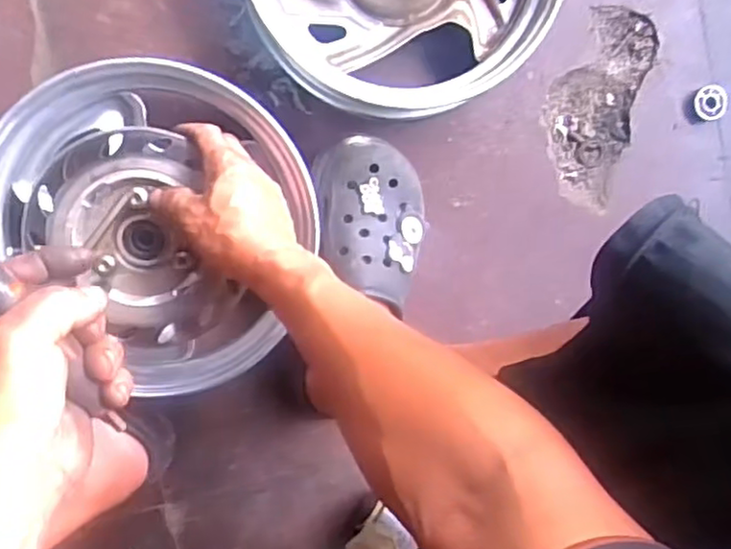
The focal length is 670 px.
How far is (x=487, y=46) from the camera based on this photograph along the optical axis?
0.592 m

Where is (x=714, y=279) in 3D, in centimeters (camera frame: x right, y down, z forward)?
(13.2, 0.2, 25.6)

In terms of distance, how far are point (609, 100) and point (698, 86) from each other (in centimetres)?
8.8

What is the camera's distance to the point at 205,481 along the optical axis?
2.015 ft

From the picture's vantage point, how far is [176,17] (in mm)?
581

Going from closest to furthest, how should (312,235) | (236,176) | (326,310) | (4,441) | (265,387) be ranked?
(4,441)
(326,310)
(236,176)
(312,235)
(265,387)

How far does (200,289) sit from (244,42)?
0.749 ft

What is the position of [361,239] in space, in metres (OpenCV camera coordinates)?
(-0.004, -0.029, 0.544)

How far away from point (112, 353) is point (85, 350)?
14 mm

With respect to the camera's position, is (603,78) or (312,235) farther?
(603,78)

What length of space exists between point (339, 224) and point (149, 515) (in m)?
0.324

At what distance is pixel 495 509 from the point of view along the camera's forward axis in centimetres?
27.3

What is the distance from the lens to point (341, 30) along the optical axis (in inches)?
22.57

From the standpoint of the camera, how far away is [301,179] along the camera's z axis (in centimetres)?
54.2

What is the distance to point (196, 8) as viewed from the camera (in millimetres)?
582

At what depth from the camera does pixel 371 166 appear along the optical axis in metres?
0.547

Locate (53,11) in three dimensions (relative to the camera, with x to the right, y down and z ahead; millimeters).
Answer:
(-265, -223, 569)

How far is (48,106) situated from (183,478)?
0.340 m

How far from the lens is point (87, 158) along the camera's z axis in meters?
0.484

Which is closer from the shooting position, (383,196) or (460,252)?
(383,196)

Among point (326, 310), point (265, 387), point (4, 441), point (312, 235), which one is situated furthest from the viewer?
point (265, 387)

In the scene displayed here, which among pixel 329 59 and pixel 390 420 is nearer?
pixel 390 420

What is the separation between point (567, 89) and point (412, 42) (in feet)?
0.545
